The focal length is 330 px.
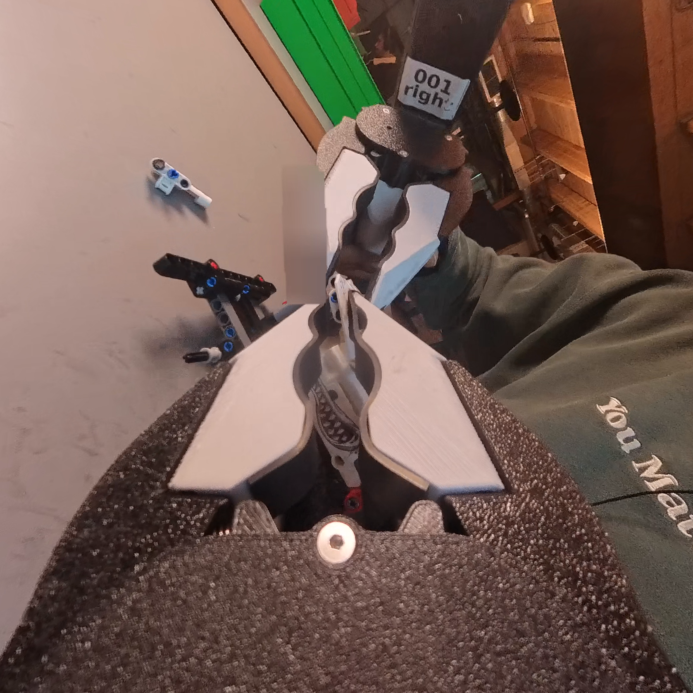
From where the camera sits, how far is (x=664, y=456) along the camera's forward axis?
0.229 m

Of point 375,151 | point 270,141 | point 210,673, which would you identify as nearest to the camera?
point 210,673

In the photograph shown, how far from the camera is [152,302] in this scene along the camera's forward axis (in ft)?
0.535

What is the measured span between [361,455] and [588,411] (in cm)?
27.0

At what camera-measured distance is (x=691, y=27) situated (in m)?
2.721

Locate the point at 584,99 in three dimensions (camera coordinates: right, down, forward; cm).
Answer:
(253.6, -264.9, 343.8)

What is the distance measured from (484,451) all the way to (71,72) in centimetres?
27.5

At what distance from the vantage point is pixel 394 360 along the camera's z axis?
98mm

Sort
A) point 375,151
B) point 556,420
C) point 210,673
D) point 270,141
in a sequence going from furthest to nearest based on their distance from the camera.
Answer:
point 270,141 → point 556,420 → point 375,151 → point 210,673

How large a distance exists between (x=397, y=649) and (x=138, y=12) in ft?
1.406

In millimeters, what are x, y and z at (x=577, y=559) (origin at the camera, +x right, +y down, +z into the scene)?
(38, 34, 56)

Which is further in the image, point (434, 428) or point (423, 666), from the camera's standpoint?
point (434, 428)

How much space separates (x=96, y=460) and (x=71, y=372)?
33 mm

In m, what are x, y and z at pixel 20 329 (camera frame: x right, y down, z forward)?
(-0.112, -0.007, 0.114)

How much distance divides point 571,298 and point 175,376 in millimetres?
389

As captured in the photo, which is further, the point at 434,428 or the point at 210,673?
the point at 434,428

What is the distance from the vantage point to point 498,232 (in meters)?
1.261

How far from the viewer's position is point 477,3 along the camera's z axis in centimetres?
14.9

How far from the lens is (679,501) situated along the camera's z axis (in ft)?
0.691

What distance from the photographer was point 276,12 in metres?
0.526

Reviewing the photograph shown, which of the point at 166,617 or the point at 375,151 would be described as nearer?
the point at 166,617

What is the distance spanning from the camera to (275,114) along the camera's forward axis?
0.461 m

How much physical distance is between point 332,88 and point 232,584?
2.459 ft
